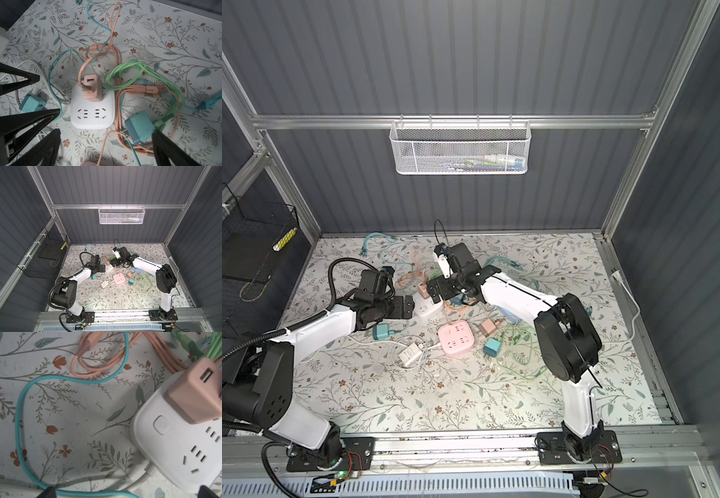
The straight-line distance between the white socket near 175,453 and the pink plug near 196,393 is 61 millimetres.
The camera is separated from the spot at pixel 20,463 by 159 millimetres.
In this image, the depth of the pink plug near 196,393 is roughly 97 millimetres.
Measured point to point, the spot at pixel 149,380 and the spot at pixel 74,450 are 116 millimetres apart.
